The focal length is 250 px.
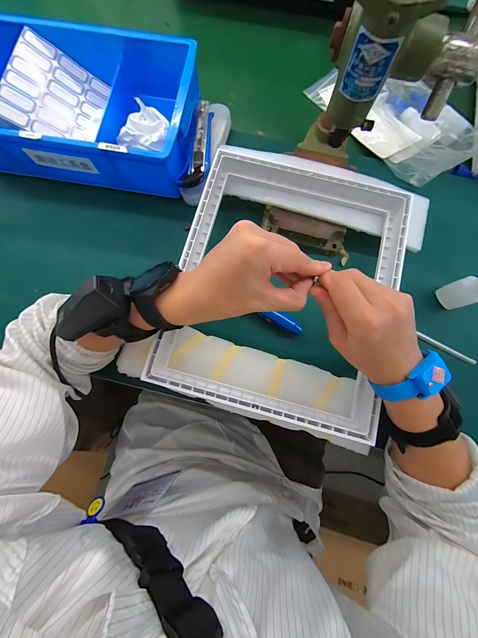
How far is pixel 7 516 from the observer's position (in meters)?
0.176

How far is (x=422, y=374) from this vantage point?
0.748ft

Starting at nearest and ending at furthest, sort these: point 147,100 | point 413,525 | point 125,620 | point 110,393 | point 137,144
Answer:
point 125,620, point 413,525, point 137,144, point 147,100, point 110,393

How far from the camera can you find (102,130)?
36.3cm

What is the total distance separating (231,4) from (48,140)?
0.580 m

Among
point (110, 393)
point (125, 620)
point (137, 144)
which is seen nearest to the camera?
point (125, 620)

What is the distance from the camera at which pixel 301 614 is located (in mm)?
195

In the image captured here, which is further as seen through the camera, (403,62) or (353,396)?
(353,396)

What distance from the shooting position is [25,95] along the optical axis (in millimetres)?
362

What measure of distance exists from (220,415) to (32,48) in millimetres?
681

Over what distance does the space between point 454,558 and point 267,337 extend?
0.948 feet

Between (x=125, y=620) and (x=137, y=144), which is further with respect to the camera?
(x=137, y=144)

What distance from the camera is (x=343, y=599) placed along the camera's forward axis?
27.0 cm

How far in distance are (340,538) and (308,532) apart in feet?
0.664

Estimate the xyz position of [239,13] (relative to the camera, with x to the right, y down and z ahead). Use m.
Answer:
(0.000, -0.713, 0.585)

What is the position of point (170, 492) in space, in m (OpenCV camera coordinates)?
(-0.095, 0.239, 0.346)

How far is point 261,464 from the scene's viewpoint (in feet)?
1.619

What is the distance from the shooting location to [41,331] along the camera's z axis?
259 millimetres

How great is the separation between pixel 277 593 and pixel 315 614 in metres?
0.032

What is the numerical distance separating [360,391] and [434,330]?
0.199 meters

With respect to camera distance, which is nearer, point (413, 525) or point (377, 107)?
point (413, 525)

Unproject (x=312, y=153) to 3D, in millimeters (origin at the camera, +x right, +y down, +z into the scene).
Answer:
(114, -256, 387)

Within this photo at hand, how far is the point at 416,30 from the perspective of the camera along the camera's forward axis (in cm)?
19.6
